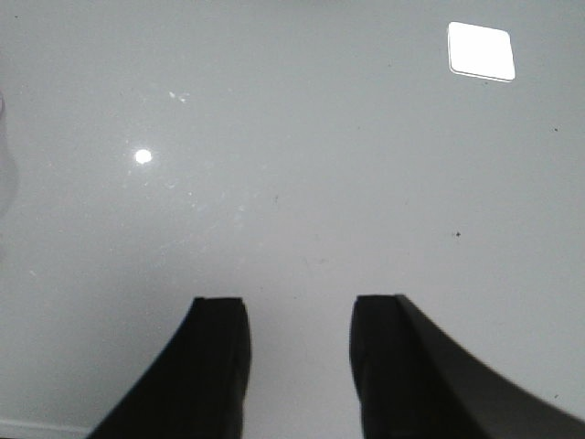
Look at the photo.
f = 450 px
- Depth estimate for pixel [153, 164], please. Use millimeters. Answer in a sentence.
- From where the picture was taken, pixel [153, 164] is about 362 mm away.
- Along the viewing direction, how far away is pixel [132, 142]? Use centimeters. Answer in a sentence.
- From where the picture was taken, pixel [132, 142] is about 36.8 cm away.
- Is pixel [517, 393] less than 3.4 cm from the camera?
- No
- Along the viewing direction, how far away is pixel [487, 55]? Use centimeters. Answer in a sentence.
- From the lens, pixel [487, 55] is about 46.5 cm away.
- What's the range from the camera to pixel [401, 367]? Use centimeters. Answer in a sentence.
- The z-distance from the camera to pixel [401, 367] is 8.4 cm.
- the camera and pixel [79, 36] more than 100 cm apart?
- No
